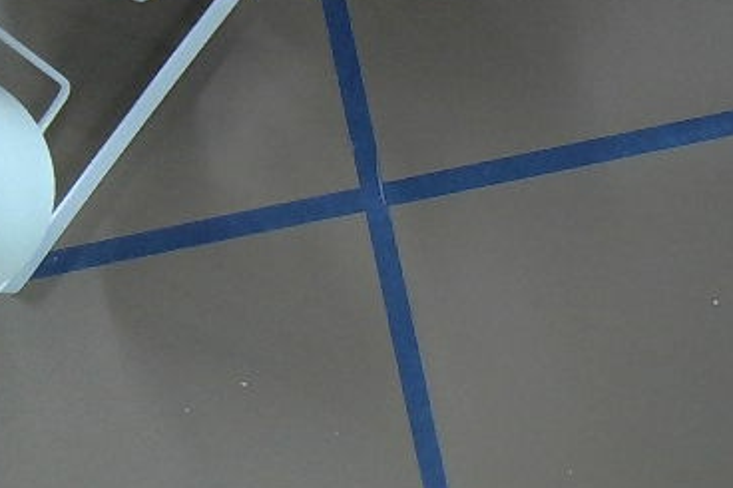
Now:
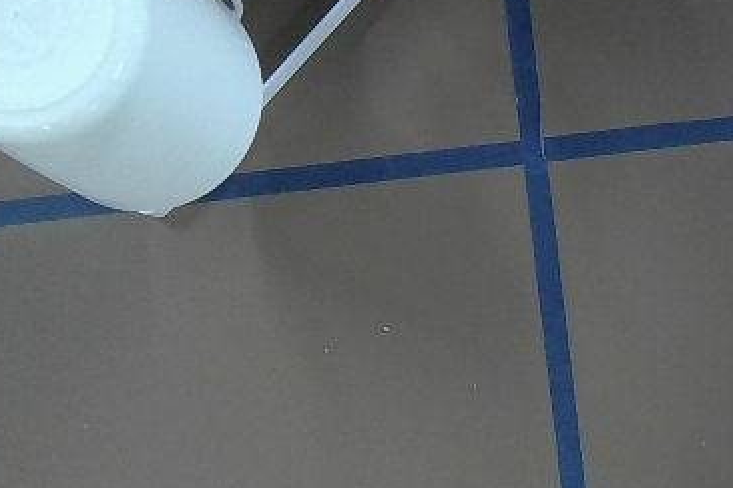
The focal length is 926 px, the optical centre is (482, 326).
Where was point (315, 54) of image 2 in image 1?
[151, 120]
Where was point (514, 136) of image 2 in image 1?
[354, 183]
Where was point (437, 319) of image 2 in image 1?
[293, 371]
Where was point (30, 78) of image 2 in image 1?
out of view
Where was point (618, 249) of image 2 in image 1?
[467, 287]
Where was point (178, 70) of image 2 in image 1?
out of view
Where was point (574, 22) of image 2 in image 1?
[404, 65]
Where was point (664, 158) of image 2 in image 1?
[505, 192]
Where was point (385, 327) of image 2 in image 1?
[243, 383]
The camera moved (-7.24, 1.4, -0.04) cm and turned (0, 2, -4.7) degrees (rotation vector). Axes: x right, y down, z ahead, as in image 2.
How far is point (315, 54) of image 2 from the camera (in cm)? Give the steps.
Same point in image 1: (151, 120)
Lens distortion: small
Corrected for the turn = (151, 120) rotated by (0, -2, 4.7) degrees = (132, 89)
Shift in x = 132 - 315 = -183 px
Pixels from centre = 132 - 482 = -350 px
Depth = (focal length * move right - pixels from centre * move ahead) / shift = (926 * (-7.24) - (-350) * (-0.04)) / (-183) = (-6704.24 - 14) / (-183) = -6718.24 / (-183) = 36.7 cm
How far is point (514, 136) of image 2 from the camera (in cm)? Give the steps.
Same point in image 1: (354, 183)
Lens distortion: small
Corrected for the turn = (354, 183) rotated by (0, -2, 4.7) degrees = (333, 171)
Shift in x = 333 - 514 = -181 px
Pixels from centre = 333 - 482 = -149 px
Depth = (focal length * move right - pixels from centre * move ahead) / shift = (926 * (-7.24) - (-149) * (-0.04)) / (-181) = (-6704.24 - 5.96) / (-181) = -6710.2 / (-181) = 37.1 cm
